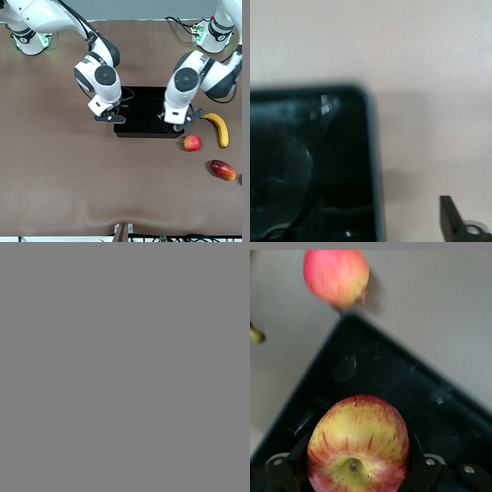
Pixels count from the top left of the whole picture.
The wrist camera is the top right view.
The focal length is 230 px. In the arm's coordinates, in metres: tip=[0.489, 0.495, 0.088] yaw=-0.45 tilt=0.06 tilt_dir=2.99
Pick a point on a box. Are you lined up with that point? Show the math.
Box: pixel (348, 172)
Going straight down, the gripper lands at: (391, 161)
Offset right in the picture ≈ -0.043 m
Offset up in the picture ≈ -0.004 m
Picture right, in the arm's axes = (cos(yaw), sin(yaw)) = (cos(-0.45), sin(-0.45)) = (0.900, -0.435)
Picture up, in the arm's axes = (-sin(yaw), cos(yaw)) = (0.435, 0.900)
Move = offset right * picture right + offset up * picture up = -0.043 * (0.900, -0.435) + (-0.004) * (0.435, 0.900) = (-0.040, 0.015) m
Target = tip + move = (0.489, 0.495) + (-0.040, 0.015) = (0.449, 0.510) m
Distance to move = sqrt((-0.040)^2 + 0.015^2) = 0.043 m
Lined up (within 0.02 m)? 0.043 >= 0.02, so no
